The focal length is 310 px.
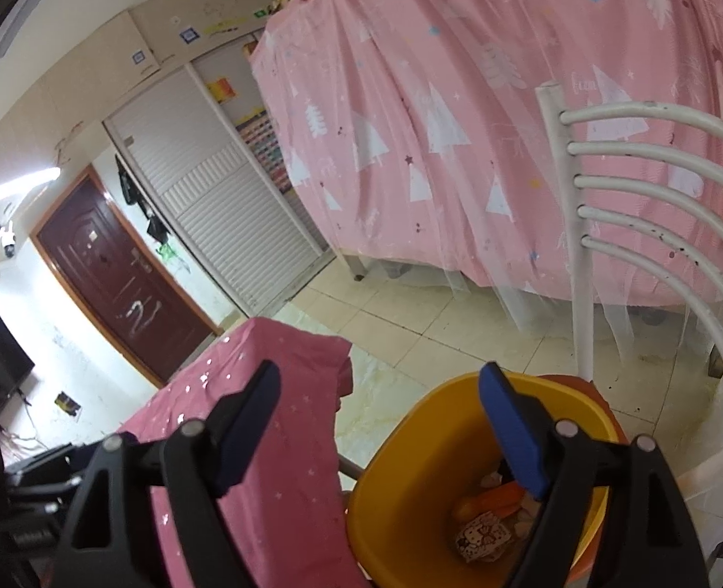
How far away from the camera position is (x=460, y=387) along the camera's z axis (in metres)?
0.288

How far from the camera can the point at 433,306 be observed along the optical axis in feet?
4.558

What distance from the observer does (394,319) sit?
4.858 ft

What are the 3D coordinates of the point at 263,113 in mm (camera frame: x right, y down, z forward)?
(-766, -1370, 1969)

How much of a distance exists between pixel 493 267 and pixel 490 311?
1.050ft

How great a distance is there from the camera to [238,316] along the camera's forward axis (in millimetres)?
2696

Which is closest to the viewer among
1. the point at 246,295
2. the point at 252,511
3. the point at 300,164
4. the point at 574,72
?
the point at 252,511

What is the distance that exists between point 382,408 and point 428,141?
3.202ft

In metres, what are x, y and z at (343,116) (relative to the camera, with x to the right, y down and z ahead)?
(-0.082, -0.700, 1.071)

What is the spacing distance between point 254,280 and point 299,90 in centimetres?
140.1

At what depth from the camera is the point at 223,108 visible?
70.75 inches

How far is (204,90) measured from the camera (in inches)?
64.34

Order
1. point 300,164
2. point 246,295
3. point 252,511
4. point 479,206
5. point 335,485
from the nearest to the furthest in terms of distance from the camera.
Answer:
point 252,511 → point 335,485 → point 479,206 → point 300,164 → point 246,295

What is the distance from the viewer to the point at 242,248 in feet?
6.847

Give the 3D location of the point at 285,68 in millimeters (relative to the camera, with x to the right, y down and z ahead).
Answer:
(-374, -1054, 1126)

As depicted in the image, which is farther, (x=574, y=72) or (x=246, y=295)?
(x=246, y=295)

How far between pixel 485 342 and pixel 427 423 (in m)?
0.871

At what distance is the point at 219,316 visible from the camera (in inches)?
104.53

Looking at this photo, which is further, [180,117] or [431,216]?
[180,117]

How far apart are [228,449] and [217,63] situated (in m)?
2.616

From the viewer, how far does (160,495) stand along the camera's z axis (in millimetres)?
211

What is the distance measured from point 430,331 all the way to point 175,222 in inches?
69.50

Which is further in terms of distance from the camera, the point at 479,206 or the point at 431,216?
the point at 431,216
